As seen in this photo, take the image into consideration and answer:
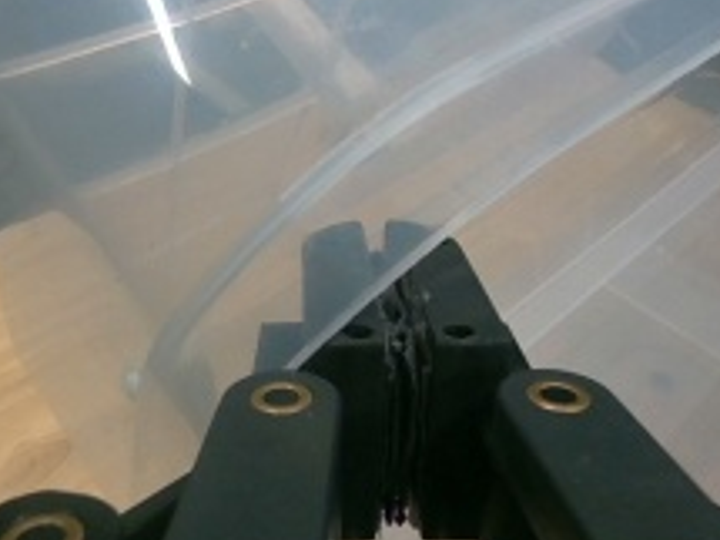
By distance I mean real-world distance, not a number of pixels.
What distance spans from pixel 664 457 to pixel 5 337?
1.335 feet

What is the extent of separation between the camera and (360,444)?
88 millimetres

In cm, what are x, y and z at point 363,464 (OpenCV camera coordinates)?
(0.0, 2.4, 8.8)

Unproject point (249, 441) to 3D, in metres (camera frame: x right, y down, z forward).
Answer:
(-0.011, 0.017, 0.070)

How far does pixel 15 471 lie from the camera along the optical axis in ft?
1.126

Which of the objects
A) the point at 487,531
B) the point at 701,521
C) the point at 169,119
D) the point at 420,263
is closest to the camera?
the point at 701,521

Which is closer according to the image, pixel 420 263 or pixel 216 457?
pixel 216 457

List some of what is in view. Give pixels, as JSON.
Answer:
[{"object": "thin clear wall", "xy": [282, 95]}]

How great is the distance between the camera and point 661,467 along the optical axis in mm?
66

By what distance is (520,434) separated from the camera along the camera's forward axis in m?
0.072

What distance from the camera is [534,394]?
78 mm

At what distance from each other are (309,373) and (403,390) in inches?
0.60

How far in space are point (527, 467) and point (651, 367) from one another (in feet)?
1.110

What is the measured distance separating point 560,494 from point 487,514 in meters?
0.022

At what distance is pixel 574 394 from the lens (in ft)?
0.258

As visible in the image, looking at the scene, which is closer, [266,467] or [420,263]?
[266,467]

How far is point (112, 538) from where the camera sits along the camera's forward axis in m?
0.058

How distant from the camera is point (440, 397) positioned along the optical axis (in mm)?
86
